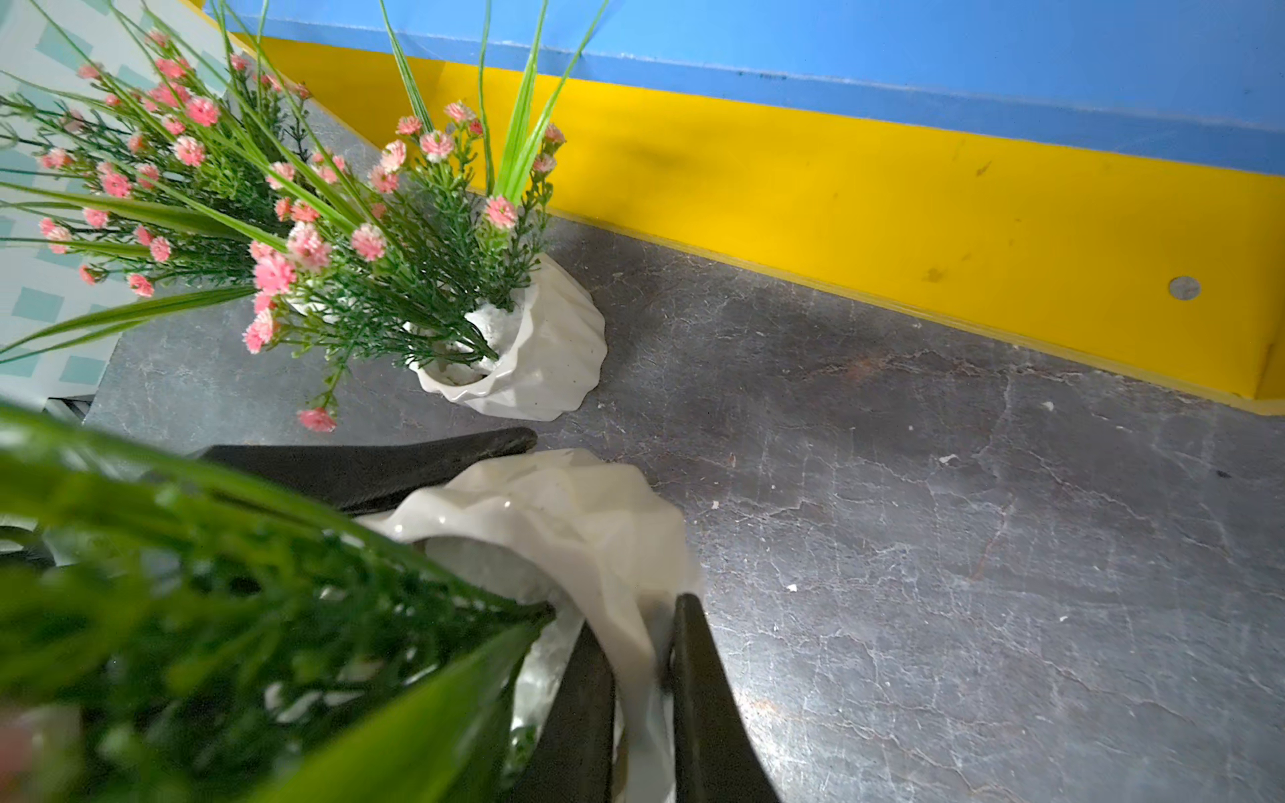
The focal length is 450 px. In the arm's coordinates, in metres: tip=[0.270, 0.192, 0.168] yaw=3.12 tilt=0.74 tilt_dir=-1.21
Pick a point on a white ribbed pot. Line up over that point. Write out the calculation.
White ribbed pot: at (542, 377)
Going straight down, the gripper lands at: (729, 555)
Offset right in the image ≈ -0.085 m
Offset up in the image ≈ 0.083 m
Image right, in the arm's axes = (cos(yaw), sin(yaw)) = (cos(3.12), sin(3.12)) = (-1.000, 0.022)
Image up, in the arm's axes = (-sin(yaw), cos(yaw)) = (-0.022, -1.000)
Move = offset right × image right + offset up × image up = -0.085 × (-1.000, 0.022) + 0.083 × (-0.022, -1.000) = (0.083, -0.085) m
New position = tip + move = (0.270, 0.192) + (0.083, -0.085) = (0.353, 0.107) m
Length of the move = √(0.083² + (-0.085)²) = 0.119 m
Lined up to begin with (within 0.02 m)? 0.119 ≥ 0.02, so no
